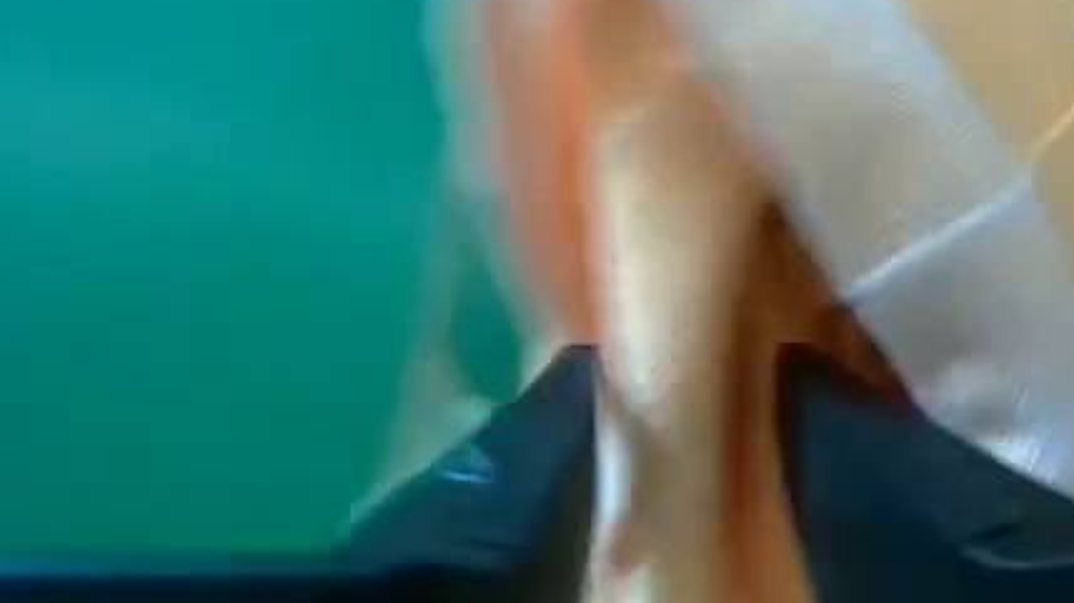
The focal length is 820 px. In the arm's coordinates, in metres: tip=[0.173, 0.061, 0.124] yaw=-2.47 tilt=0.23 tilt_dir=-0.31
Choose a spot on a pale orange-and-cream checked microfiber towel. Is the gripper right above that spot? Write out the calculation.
Pale orange-and-cream checked microfiber towel: at (930, 128)
Going straight down, the gripper lands at: (707, 391)
Offset right in the picture ≈ 0.025 m
Offset up in the picture ≈ 0.035 m
Picture right, in the arm's axes = (cos(yaw), sin(yaw)) = (cos(-2.47), sin(-2.47)) = (-0.783, -0.622)
Picture up, in the arm's axes = (-sin(yaw), cos(yaw)) = (0.622, -0.783)
Move = offset right × picture right + offset up × picture up = 0.025 × (-0.783, -0.622) + 0.035 × (0.622, -0.783) = (0.002, -0.043) m
Target = tip + move = (0.173, 0.061) + (0.002, -0.043) = (0.175, 0.018) m
Distance to move = √(0.002² + (-0.043)²) = 0.043 m
Lined up (within 0.02 m)? 0.043 ≥ 0.02, so no
